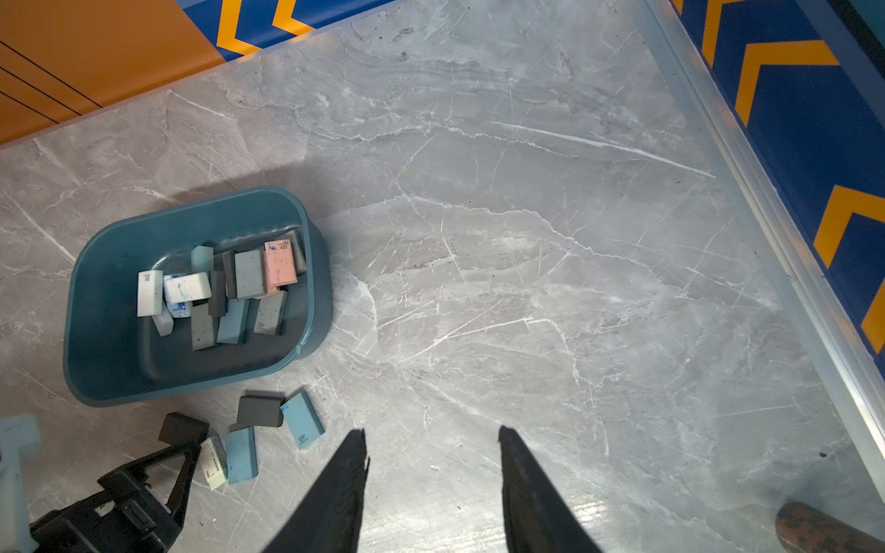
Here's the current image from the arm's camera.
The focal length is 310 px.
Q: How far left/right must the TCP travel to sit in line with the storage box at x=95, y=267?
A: left: 34.5 centimetres
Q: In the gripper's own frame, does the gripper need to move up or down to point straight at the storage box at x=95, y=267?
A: down
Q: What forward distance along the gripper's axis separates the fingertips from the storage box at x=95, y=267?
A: 21.6 centimetres
